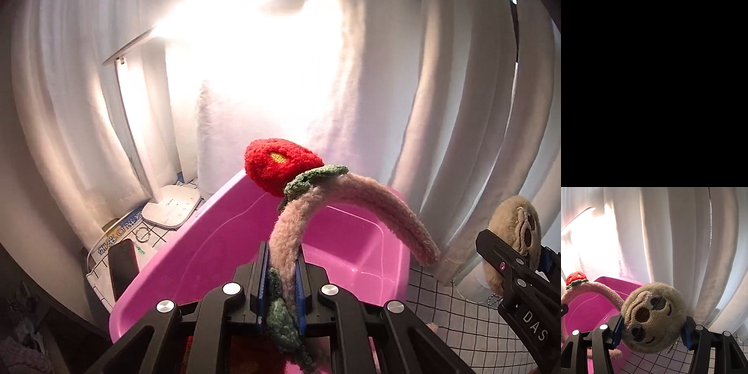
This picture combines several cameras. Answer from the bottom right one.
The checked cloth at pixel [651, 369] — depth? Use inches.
In this image, the depth of the checked cloth at pixel [651, 369] is roughly 9.2 in.
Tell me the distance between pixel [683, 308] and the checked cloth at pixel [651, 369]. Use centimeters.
The distance of pixel [683, 308] from the checked cloth at pixel [651, 369] is about 30.4 cm.
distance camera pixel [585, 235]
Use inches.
From where the picture was taken, pixel [585, 235] is about 12.2 in away.
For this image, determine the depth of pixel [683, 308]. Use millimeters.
Pixel [683, 308] sits 90 mm from the camera.
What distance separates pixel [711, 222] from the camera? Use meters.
In this image, the depth of pixel [711, 222] is roughly 0.179 m.
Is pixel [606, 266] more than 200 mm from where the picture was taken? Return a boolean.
True
